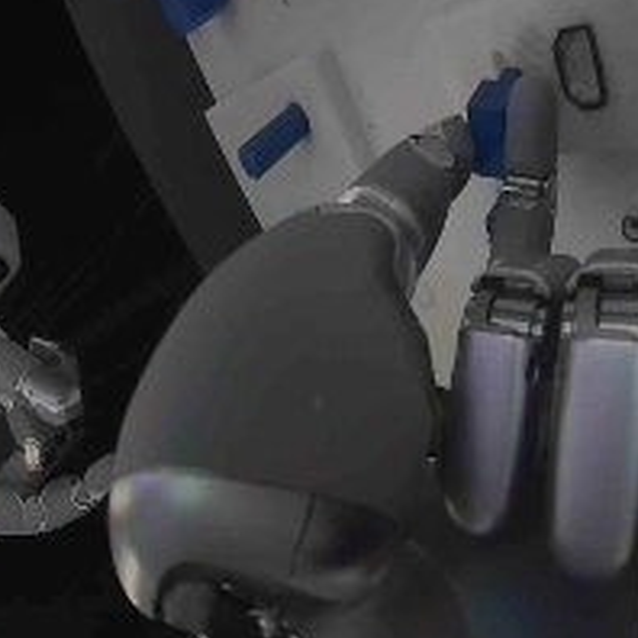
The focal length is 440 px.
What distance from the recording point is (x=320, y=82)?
0.199 meters

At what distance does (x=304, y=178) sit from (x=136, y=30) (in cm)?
26.5

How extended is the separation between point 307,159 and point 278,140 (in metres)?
0.035

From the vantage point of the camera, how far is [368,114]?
20.5 centimetres

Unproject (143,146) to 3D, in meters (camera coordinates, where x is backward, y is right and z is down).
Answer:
(-0.587, -0.253, -0.181)

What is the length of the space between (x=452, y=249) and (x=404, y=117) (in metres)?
0.063

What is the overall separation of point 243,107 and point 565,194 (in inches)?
7.84

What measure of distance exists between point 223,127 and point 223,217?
18.3 cm

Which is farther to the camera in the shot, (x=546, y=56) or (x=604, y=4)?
(x=546, y=56)

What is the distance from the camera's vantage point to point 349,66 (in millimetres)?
194

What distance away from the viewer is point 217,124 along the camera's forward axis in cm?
30.8

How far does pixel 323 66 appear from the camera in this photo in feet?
0.642

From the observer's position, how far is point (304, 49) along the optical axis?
0.690 feet

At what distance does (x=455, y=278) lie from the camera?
0.762 feet

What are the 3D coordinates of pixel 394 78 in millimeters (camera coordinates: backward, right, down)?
(-178, 31, -83)

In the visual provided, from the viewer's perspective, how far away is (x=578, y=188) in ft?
0.464

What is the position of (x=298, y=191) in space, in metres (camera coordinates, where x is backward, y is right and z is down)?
(-0.276, -0.014, -0.064)

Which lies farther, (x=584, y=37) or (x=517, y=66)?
(x=517, y=66)

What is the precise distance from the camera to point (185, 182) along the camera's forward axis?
0.523m

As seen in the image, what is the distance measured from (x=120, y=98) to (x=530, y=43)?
575 millimetres
